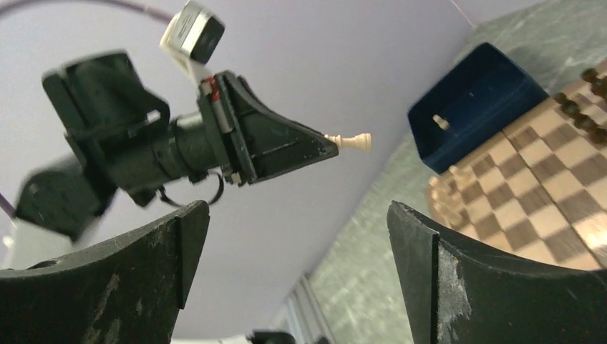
how far is the square wooden chessboard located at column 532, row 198 away from the gripper tips
Tell me briefly.
=> I estimate 32.0 centimeters.
